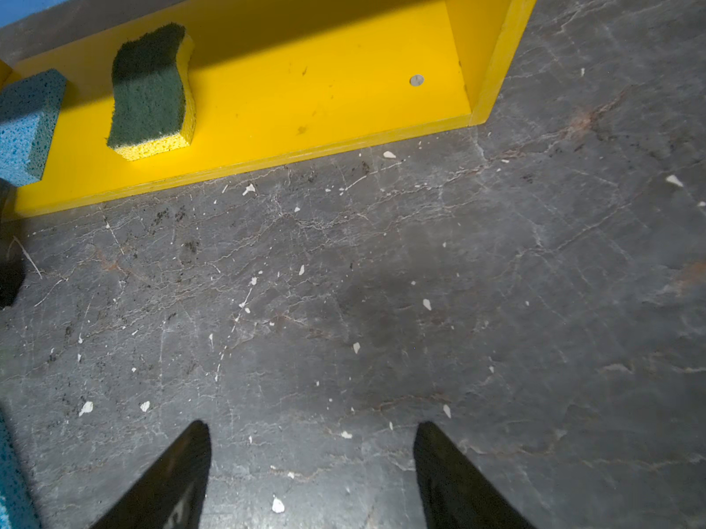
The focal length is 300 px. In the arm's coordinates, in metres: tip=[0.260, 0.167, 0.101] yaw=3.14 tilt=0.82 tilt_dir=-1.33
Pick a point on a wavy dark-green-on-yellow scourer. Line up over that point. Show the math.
Wavy dark-green-on-yellow scourer: at (151, 91)
Where the gripper would land: (348, 403)
Error right in the image ≈ -0.148 m
Error up in the image ≈ 0.227 m
Image right, in the arm's axes = (cos(yaw), sin(yaw)) = (cos(3.14), sin(3.14)) = (-1.000, 0.002)
Image up, in the arm's axes = (-sin(yaw), cos(yaw)) = (-0.002, -1.000)
Move = error right · image right + error up · image up = -0.148 · (-1.000, 0.002) + 0.227 · (-0.002, -1.000) = (0.148, -0.227) m
Target = tip + move = (0.260, 0.167) + (0.148, -0.227) = (0.408, -0.060) m
Length of the move = √(0.148² + (-0.227)²) = 0.271 m
Lined up before the move (within 0.02 m)? 0.271 ≥ 0.02, so no
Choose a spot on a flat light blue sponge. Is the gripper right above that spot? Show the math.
Flat light blue sponge: at (20, 123)
Where the gripper would land: (348, 403)
Error right in the image ≈ -0.316 m
Error up in the image ≈ 0.243 m
Image right, in the arm's axes = (cos(yaw), sin(yaw)) = (cos(3.14), sin(3.14)) = (-1.000, 0.002)
Image up, in the arm's axes = (-sin(yaw), cos(yaw)) = (-0.002, -1.000)
Move = error right · image right + error up · image up = -0.316 · (-1.000, 0.002) + 0.243 · (-0.002, -1.000) = (0.316, -0.244) m
Target = tip + move = (0.260, 0.167) + (0.316, -0.244) = (0.576, -0.077) m
Length of the move = √(0.316² + (-0.244)²) = 0.399 m
Lined up (within 0.02 m)? 0.399 ≥ 0.02, so no
